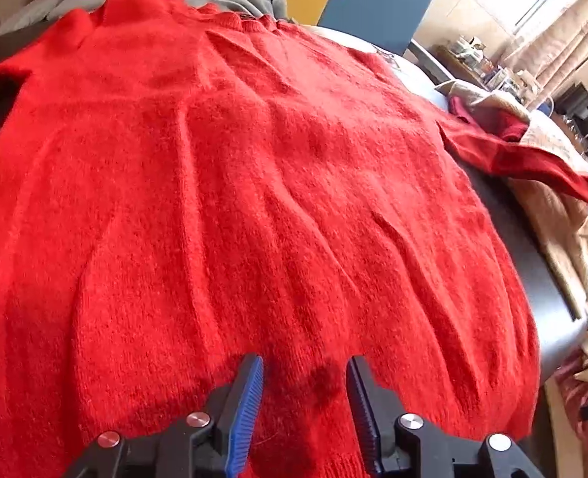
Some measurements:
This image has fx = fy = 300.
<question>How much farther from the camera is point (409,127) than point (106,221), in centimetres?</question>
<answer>13.7</answer>
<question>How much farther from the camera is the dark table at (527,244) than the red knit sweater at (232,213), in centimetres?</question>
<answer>18.3</answer>
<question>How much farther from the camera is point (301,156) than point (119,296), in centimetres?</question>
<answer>8.0</answer>
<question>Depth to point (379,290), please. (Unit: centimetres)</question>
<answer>15.3</answer>
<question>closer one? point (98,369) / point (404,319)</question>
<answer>point (98,369)</answer>
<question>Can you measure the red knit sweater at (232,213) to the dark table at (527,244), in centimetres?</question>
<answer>40.0</answer>
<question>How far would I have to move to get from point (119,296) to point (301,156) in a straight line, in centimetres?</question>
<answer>13.5</answer>
